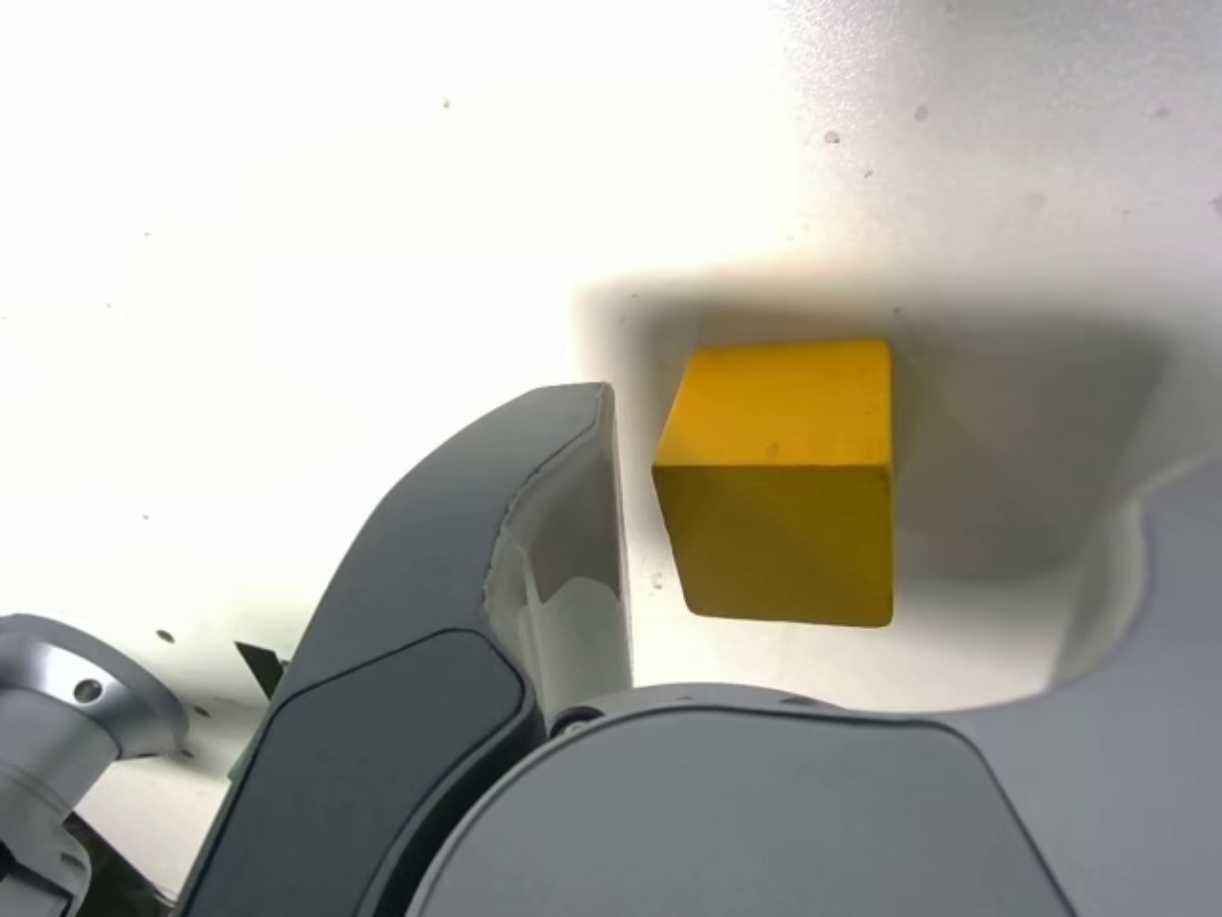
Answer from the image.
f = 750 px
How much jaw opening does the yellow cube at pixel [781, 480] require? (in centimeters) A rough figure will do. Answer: 4 centimeters
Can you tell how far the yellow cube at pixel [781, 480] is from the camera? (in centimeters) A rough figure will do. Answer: 12 centimeters
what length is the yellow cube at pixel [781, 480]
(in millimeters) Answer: 55 millimeters
